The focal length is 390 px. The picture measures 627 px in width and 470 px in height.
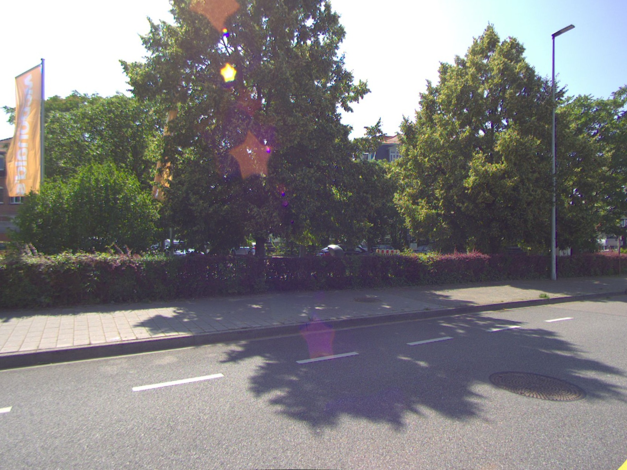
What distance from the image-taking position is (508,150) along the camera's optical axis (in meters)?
15.0

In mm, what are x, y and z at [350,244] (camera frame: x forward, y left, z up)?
(14371, -1379, -337)

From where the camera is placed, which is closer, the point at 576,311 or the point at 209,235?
the point at 576,311

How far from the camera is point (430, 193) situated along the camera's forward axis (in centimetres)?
1963

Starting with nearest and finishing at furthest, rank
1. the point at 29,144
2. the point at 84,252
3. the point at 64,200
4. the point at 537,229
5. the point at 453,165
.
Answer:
the point at 84,252
the point at 64,200
the point at 29,144
the point at 453,165
the point at 537,229

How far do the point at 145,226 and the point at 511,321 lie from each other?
29.4ft

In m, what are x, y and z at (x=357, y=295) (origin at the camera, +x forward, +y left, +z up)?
(9.92, -1.12, -1.49)

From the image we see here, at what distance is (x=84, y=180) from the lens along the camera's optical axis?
30.9 feet

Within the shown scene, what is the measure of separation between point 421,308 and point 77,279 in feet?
23.6

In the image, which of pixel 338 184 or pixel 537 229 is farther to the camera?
pixel 537 229

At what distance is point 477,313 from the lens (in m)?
8.63

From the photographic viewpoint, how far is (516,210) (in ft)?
51.0

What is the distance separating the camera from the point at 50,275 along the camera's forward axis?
7.38m

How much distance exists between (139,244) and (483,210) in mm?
13346

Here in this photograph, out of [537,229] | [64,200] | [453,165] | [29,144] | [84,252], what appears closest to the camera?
[84,252]

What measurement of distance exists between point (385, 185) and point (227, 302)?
5893 mm

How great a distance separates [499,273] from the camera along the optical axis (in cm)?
1540

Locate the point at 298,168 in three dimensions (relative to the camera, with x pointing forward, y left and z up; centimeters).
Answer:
(1087, 44, 180)

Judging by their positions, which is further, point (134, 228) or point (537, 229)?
point (537, 229)

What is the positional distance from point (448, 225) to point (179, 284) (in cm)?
1379

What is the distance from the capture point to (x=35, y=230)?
28.3 feet

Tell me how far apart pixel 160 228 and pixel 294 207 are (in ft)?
12.9

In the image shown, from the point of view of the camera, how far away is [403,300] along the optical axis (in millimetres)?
9291
